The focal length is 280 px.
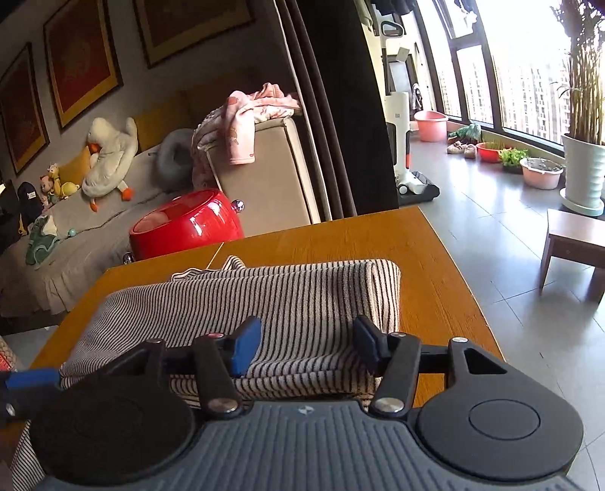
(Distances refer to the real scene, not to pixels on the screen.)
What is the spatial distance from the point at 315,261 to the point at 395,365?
0.21 meters

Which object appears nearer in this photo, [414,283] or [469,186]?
[414,283]

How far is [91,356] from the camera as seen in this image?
0.16 metres

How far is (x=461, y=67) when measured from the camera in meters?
2.28

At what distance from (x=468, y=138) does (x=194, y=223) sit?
2.93 metres

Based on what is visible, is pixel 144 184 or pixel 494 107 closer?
pixel 144 184

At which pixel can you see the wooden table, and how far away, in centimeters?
(435,264), 23.3 centimeters

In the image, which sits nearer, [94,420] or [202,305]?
[94,420]

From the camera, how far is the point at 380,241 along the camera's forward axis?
288 mm

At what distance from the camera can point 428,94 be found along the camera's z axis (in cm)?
317.0

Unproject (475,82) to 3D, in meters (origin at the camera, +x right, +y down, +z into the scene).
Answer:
(1.803, -1.839, 2.173)

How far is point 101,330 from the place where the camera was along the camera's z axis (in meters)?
0.21

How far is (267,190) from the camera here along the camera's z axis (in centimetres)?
75.5

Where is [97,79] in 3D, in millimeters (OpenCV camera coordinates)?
(-1393, -1178, 1205)

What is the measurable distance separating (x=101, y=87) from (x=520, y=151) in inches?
121.53

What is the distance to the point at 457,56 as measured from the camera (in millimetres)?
2229

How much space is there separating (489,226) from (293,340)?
1404 mm

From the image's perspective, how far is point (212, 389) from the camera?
0.202 feet
